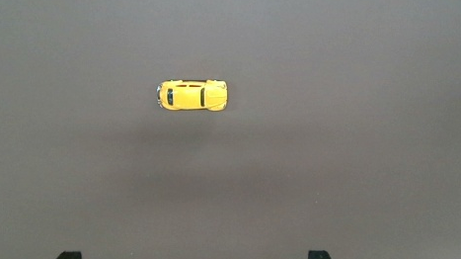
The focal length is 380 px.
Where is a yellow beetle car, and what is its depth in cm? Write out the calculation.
Location: (179, 95)
Edges: (157, 95), (226, 95)
Apparent span = 226 - 157 = 69 px
Physical span ≈ 10.8 cm
Distance = focal length · physical span / apparent span = 380 · 10.8 / 69 = 59.5 cm
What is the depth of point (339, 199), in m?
0.656
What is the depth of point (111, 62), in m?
0.608
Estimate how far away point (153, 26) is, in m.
0.596
